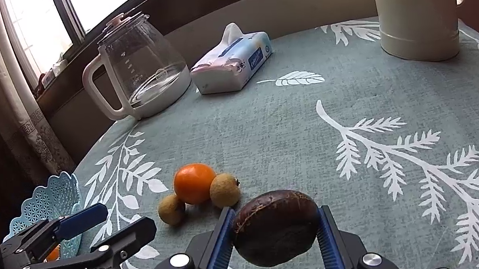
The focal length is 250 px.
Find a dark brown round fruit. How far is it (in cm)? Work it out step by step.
Pixel: (275, 232)
Endpoints: (235, 247), (317, 206)
Span in pixels = √((317 - 235)² + (247 - 206)²) = 92 px
True span ≈ 4.0 cm
Depth = focal length · true span / span in pixels = 250 · 4.0 / 92 = 10.9 cm
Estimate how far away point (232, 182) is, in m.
0.203
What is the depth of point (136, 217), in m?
0.236
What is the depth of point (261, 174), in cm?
22.3
